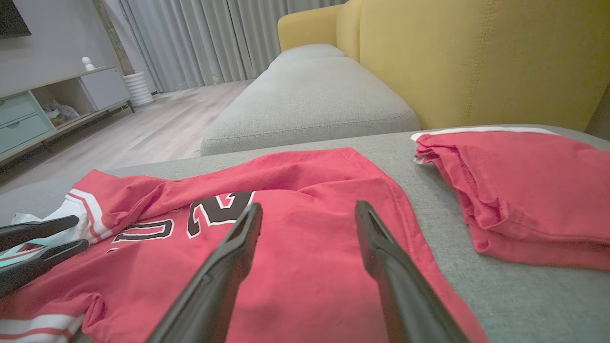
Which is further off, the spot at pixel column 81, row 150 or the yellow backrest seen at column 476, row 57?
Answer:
the spot at pixel column 81, row 150
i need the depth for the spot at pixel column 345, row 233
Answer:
6.3 in
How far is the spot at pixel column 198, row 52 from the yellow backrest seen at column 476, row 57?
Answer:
142.3 in
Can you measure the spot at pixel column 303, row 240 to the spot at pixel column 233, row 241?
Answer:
2.9 in
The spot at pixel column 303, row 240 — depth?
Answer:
6.0 in
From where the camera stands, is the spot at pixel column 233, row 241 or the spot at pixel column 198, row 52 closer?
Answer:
the spot at pixel column 233, row 241
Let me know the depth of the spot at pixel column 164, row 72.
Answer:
127.8 in
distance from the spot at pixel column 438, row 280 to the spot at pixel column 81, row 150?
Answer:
94.6 in
